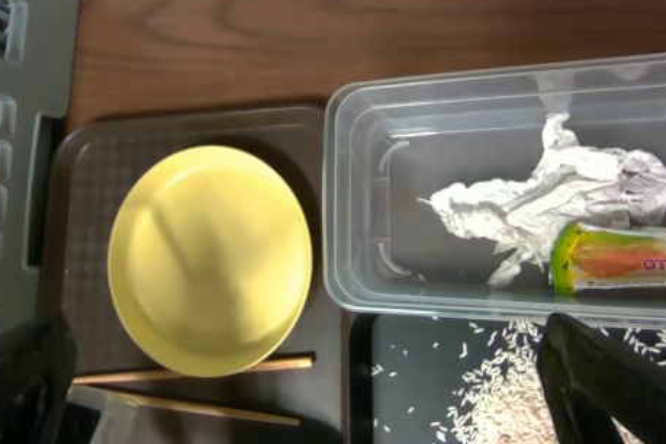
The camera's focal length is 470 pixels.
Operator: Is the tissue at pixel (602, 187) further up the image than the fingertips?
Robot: yes
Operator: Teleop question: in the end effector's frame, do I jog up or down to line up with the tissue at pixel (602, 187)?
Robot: down
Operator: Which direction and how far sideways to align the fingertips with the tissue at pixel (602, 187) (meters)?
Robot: 0.190 meters right
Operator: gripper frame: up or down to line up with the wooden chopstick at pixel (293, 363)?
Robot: down
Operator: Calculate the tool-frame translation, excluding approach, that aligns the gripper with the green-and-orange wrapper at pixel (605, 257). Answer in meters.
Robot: 0.186 meters right / 0.091 meters down
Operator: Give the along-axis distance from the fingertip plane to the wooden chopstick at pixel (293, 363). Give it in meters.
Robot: 0.201 meters
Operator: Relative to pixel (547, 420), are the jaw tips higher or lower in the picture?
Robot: higher
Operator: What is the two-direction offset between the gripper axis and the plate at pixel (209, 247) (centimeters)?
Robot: 8.0 centimeters left / 14.8 centimeters down
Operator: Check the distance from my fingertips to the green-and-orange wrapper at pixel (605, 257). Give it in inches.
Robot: 10.6 inches
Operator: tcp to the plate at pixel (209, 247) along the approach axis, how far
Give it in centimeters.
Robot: 27.2 centimeters
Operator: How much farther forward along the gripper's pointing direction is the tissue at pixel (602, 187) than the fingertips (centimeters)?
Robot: 19.7 centimeters
